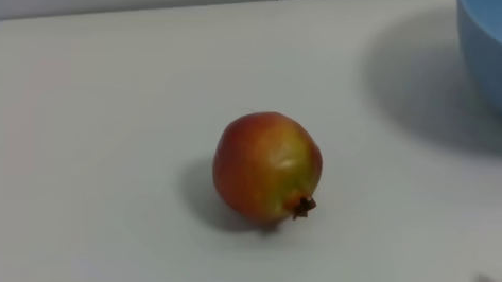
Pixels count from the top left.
Would the pomegranate make it through a 10 cm-wide passage? Answer yes or no.
Yes.
Camera distance of the pomegranate, in centimetres?
35.9
